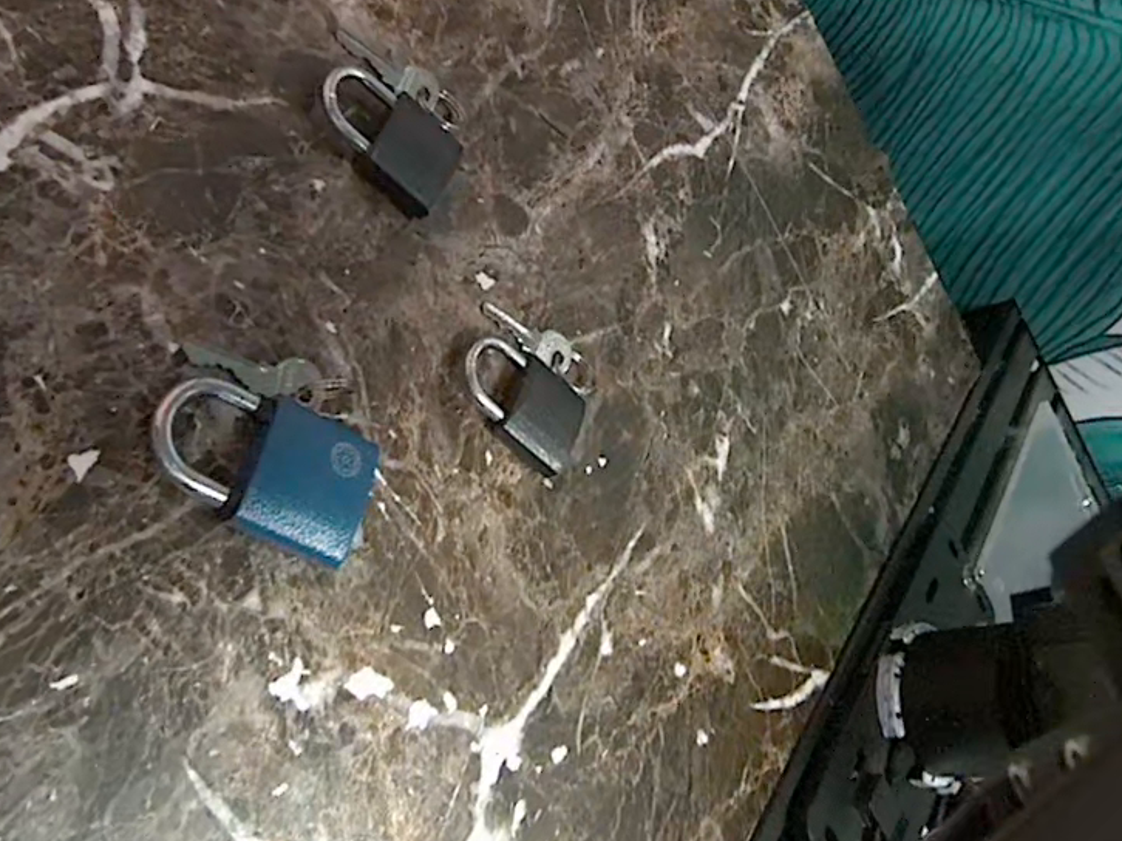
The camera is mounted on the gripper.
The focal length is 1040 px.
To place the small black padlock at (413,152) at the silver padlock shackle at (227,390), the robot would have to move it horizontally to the left in the image.
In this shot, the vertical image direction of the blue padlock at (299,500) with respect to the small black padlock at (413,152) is down.
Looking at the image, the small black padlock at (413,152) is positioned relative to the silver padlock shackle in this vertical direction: up.
